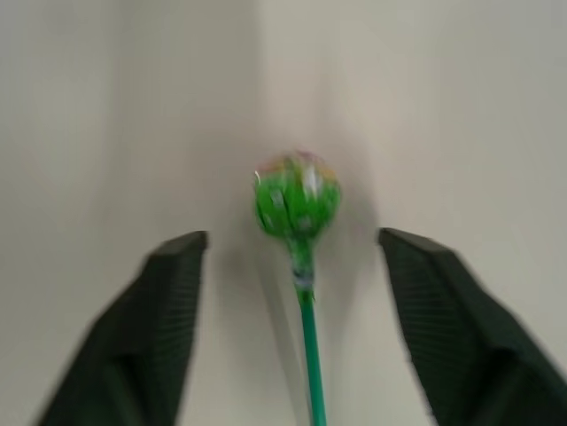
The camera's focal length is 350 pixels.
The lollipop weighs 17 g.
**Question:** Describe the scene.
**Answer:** A green wrapped lollipop with a green stick lies on a plain, pale surface. Two dark gripper fingers reach in from the bottom of the view, one on each side of the stick. The image is rather blurry.

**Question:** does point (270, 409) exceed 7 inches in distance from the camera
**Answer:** No

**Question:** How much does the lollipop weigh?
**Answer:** The lollipop weighs 17 g.

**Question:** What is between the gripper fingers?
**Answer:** The stick of the green lollipop is between the gripper fingers.

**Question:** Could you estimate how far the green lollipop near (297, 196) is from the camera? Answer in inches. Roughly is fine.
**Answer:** 4 inches

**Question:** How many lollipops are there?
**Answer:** Just one.

